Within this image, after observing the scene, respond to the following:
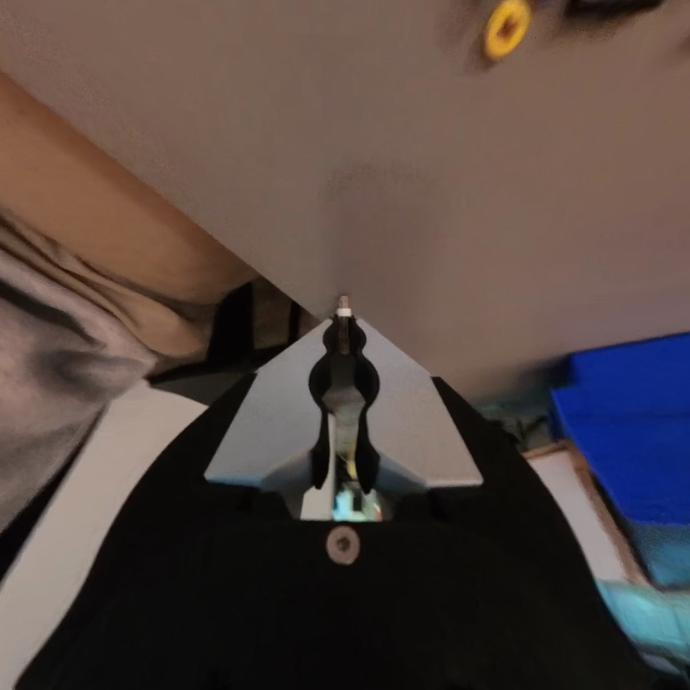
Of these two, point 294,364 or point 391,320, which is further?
point 391,320

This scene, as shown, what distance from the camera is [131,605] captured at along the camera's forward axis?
43 mm

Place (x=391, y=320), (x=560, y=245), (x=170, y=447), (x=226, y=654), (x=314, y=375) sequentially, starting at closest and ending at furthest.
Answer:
(x=226, y=654) < (x=170, y=447) < (x=314, y=375) < (x=560, y=245) < (x=391, y=320)

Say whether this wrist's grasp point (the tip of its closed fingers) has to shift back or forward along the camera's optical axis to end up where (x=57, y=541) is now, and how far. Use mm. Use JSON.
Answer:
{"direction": "forward", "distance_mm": 165}

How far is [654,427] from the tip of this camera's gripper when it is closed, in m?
0.184

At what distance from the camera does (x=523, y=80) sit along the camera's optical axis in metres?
0.071

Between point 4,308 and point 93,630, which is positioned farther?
point 4,308

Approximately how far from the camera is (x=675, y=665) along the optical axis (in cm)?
247.7

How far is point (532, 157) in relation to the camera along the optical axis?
8.7 cm

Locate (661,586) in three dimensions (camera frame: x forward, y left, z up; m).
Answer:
(0.172, -0.187, -0.143)

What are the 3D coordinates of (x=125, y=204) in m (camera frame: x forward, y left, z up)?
(0.132, 0.100, 0.064)

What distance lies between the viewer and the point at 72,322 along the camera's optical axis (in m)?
0.161

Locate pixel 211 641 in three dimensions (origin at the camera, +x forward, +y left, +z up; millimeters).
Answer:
(40, 18, -41)

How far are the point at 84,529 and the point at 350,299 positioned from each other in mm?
421

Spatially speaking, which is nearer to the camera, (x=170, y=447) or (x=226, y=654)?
(x=226, y=654)

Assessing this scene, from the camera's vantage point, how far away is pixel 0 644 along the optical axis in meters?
0.281

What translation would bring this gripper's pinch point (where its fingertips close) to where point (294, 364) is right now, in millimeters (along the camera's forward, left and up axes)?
(-53, 17, -21)

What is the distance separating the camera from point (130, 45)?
0.218 feet

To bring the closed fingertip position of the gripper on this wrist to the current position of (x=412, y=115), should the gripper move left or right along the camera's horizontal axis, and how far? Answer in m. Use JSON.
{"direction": "right", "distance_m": 0.018}

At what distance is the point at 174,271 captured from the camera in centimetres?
17.7

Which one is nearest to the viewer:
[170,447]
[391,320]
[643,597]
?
[170,447]

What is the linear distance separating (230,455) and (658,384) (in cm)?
23.5

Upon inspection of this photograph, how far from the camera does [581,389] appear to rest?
18.9cm

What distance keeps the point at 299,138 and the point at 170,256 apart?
11.9 centimetres

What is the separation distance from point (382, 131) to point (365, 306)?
86mm

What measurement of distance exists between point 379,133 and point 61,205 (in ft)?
0.463

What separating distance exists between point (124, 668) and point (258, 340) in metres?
0.297
